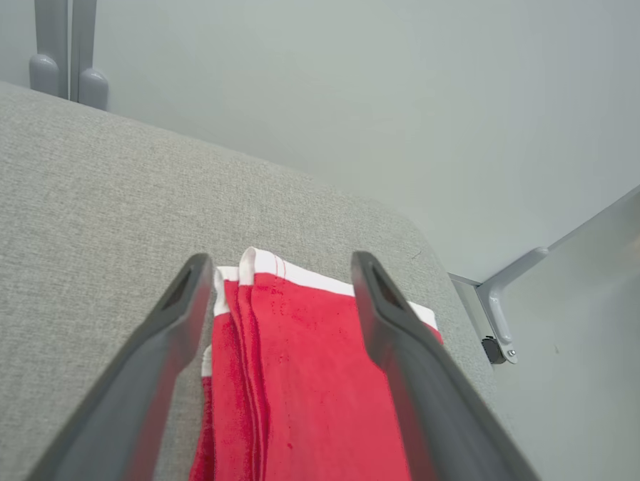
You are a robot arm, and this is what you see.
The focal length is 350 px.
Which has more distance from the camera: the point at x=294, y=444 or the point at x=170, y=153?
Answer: The point at x=170, y=153, by depth.
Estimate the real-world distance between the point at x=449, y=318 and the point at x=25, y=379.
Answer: It comes to 28.4 centimeters.
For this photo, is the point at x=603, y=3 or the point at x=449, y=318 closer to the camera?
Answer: The point at x=449, y=318 is the nearer one.
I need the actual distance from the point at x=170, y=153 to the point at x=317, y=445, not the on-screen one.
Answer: It's about 23.1 centimeters.
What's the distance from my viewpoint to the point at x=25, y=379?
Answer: Close to 12.6 centimeters.
